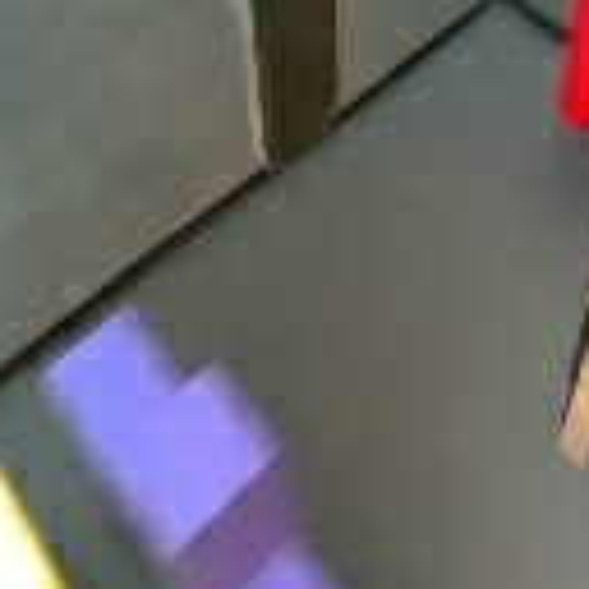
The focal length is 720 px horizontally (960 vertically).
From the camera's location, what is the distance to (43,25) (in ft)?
1.116

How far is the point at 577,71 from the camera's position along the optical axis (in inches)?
14.81

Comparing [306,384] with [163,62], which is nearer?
[306,384]

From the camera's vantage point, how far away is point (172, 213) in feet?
1.187

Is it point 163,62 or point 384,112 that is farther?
point 384,112

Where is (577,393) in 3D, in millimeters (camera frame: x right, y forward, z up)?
(53, 129, -14)

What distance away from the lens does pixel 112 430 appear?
0.757 ft

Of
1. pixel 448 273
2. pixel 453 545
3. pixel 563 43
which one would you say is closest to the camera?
pixel 453 545

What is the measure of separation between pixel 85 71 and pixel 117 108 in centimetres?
1.7

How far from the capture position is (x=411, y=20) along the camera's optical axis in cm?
42.4

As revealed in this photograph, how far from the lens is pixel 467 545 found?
270mm

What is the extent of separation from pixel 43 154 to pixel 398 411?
0.177 m

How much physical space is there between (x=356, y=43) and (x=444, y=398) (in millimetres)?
171

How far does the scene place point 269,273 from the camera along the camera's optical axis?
355 millimetres

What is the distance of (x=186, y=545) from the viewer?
0.561 ft

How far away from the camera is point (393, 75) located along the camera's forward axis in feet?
1.410

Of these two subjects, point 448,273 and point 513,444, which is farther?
point 448,273

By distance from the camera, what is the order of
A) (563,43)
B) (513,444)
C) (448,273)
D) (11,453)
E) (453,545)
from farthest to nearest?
1. (563,43)
2. (448,273)
3. (11,453)
4. (513,444)
5. (453,545)

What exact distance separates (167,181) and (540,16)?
24.4 centimetres

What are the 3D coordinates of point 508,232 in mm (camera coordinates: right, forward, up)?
(107, 356, 24)

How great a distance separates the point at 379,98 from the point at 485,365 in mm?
154

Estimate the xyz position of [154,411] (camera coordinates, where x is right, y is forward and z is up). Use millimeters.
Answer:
(-44, 233, -28)
